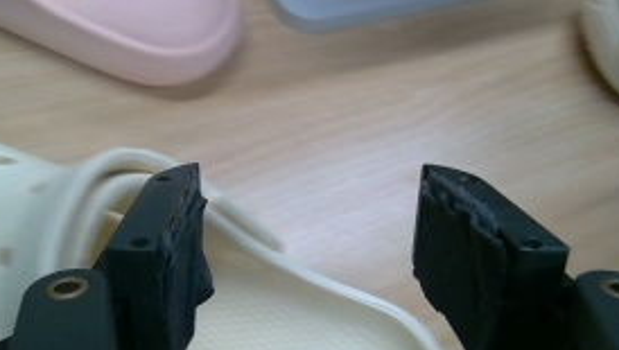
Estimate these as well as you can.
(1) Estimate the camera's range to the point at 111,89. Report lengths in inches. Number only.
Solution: 10.3
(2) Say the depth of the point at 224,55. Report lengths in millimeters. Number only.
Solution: 269
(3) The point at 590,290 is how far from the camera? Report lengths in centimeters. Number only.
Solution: 7.1
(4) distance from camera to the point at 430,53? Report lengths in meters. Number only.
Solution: 0.337
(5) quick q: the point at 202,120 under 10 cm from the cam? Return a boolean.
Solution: false
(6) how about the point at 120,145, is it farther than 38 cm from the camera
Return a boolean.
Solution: false
